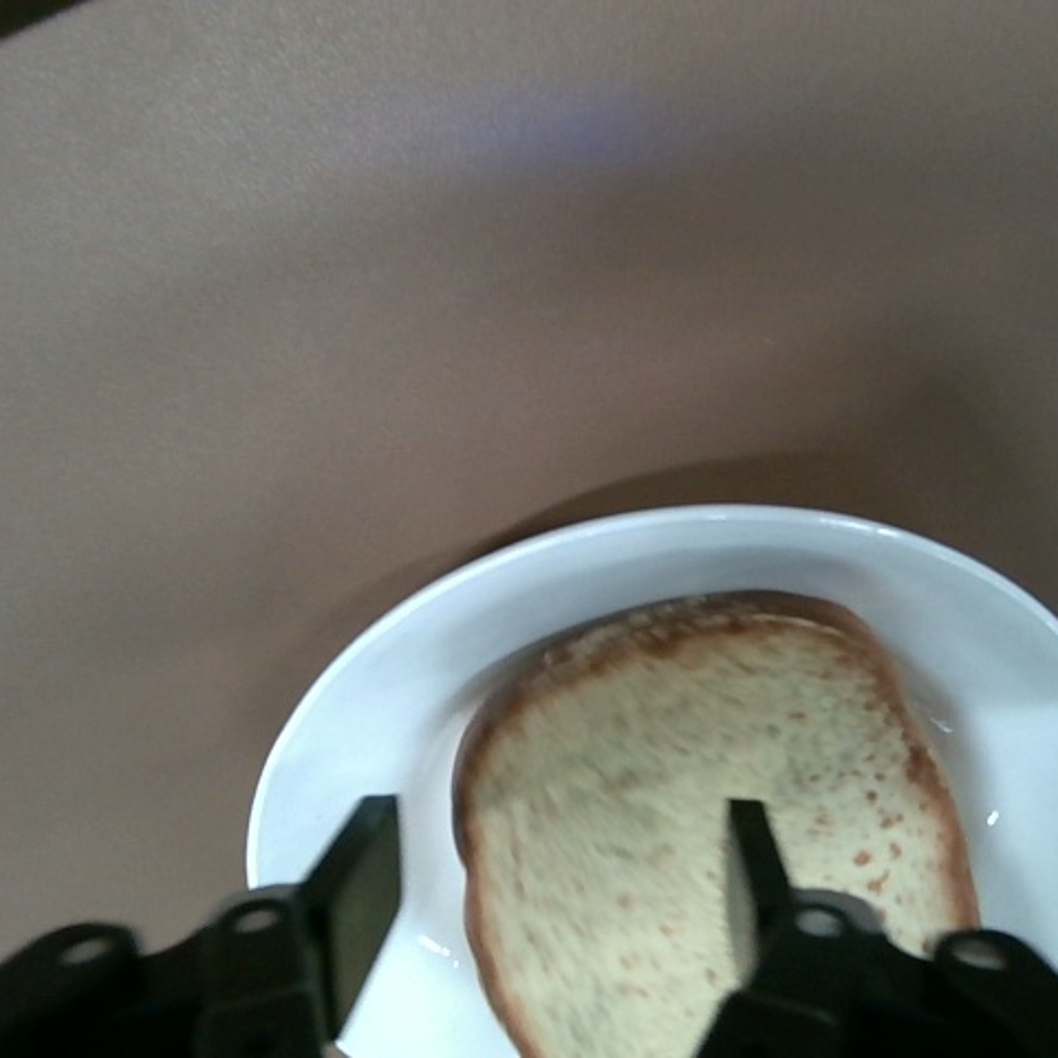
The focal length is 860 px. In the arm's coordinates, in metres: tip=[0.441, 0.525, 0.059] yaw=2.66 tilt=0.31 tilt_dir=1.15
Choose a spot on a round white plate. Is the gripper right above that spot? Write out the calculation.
Round white plate: at (1028, 686)
Spot straight below the gripper: (571, 779)
Gap right in the image ≈ 0.104 m
Gap up in the image ≈ 0.010 m
Image right, in the arm's axes = (cos(yaw), sin(yaw)) = (cos(2.66), sin(2.66)) = (-0.886, 0.463)
Image up, in the arm's axes = (-sin(yaw), cos(yaw)) = (-0.463, -0.886)
Move = gap right × image right + gap up × image up = 0.104 × (-0.886, 0.463) + 0.010 × (-0.463, -0.886) = (-0.097, 0.039) m
New position = tip + move = (0.441, 0.525) + (-0.097, 0.039) = (0.344, 0.564) m
Distance to move = √((-0.097)² + 0.039²) = 0.105 m
Lined up (within 0.02 m)? 0.105 ≥ 0.02, so no
